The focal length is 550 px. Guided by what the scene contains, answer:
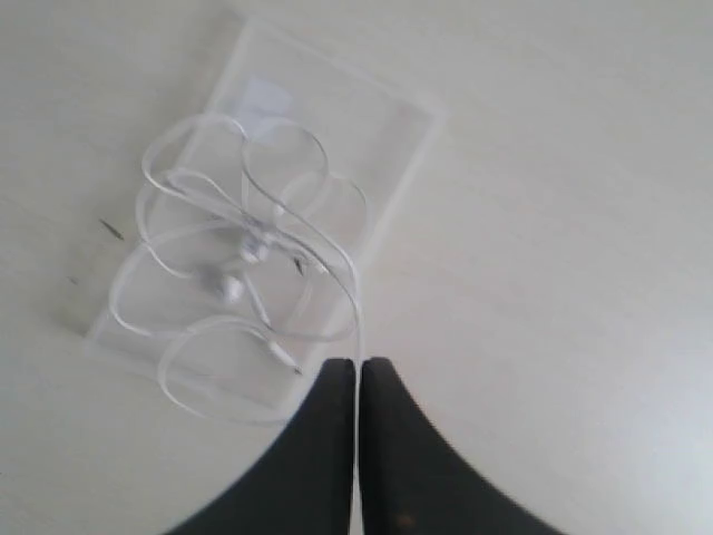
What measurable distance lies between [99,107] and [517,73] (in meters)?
0.222

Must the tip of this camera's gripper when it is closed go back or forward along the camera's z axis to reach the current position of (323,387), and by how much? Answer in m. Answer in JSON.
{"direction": "back", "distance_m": 0.019}

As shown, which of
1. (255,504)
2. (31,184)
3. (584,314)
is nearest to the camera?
(255,504)

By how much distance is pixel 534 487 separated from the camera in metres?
0.327

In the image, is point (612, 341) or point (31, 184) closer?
point (31, 184)

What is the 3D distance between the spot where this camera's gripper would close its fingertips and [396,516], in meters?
0.056

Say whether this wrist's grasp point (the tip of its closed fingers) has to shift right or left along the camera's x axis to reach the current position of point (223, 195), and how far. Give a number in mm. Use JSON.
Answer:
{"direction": "left", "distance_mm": 69}

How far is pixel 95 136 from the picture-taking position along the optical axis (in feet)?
0.929

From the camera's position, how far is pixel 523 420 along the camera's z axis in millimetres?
322

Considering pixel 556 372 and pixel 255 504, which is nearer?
pixel 255 504

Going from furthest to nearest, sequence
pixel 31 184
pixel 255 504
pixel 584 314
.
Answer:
pixel 584 314
pixel 31 184
pixel 255 504

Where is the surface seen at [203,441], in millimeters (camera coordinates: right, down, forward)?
(-83, 107, 301)

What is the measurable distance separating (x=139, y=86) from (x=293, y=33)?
0.275 ft

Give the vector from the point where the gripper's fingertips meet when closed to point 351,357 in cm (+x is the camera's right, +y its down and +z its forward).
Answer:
(-0.1, 3.0, 18.6)

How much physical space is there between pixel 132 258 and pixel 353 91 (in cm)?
14.6

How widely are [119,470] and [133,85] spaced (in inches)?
8.02

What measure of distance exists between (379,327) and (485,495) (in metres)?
0.238

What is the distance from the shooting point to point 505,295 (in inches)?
12.36

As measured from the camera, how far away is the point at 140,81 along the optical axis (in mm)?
284

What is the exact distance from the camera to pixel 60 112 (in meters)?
0.281

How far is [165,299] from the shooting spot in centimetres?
29.2

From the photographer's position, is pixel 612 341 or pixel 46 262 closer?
pixel 46 262

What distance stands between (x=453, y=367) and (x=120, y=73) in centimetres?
23.8

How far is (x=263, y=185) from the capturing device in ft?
0.962

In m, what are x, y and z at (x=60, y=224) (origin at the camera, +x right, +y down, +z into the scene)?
(-0.151, -0.011, 0.284)

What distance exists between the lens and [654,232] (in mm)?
320

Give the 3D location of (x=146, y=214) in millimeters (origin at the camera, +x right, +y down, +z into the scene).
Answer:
(-109, -16, 288)
